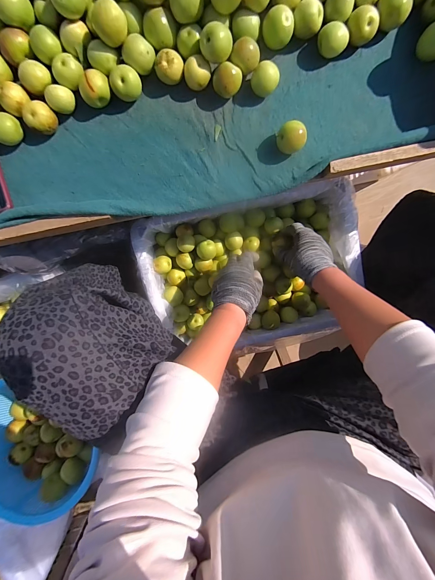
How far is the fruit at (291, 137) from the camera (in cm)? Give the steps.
Opposite edges: (291, 120), (291, 155)
Real span ≈ 4.6 cm
Span in pixels = 155 - 120 = 35 px
Focal length ≈ 270 px
Depth = focal length · real span / span in pixels = 270 · 4.6 / 35 = 35.5 cm
